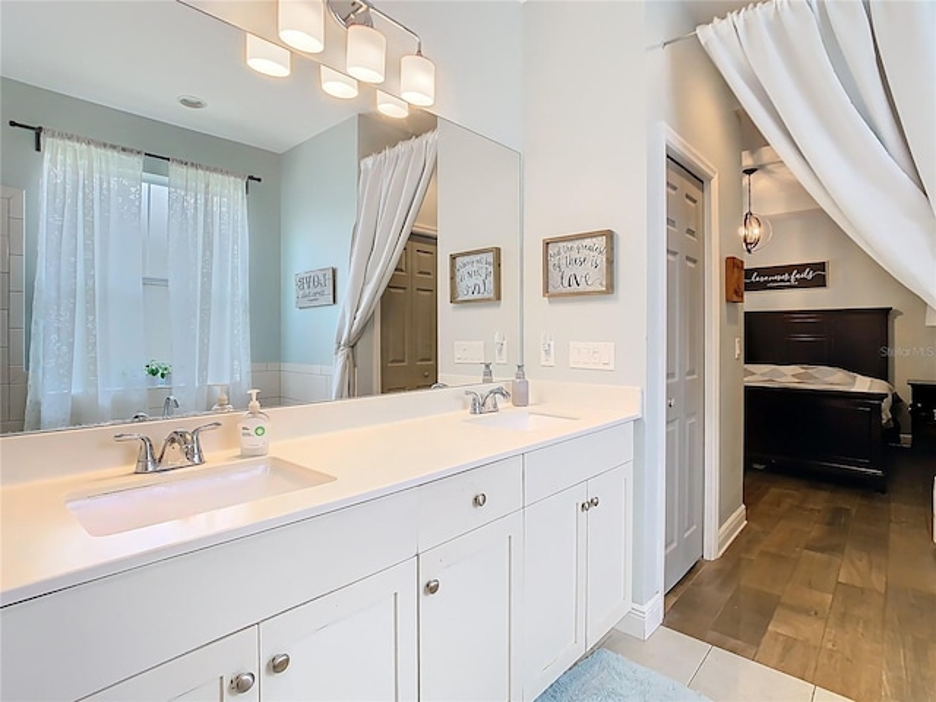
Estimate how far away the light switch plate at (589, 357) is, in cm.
213.3
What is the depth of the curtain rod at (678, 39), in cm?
211.7
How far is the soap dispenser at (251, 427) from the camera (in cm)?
132.6
